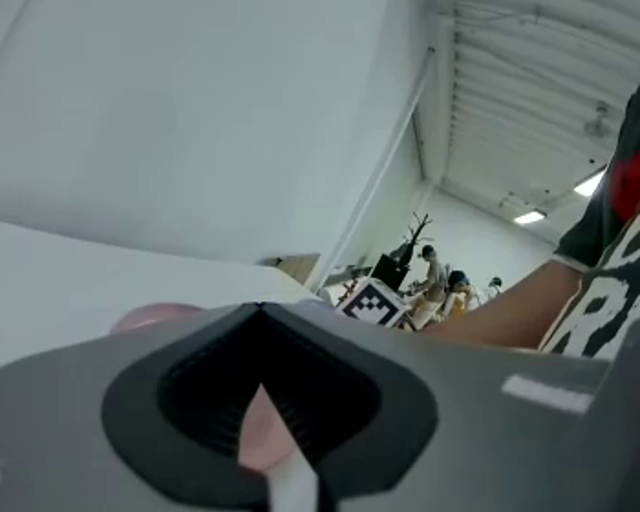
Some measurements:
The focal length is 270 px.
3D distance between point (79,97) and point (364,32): 107.3 cm
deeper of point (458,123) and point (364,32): point (458,123)
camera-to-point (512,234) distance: 456.4 cm
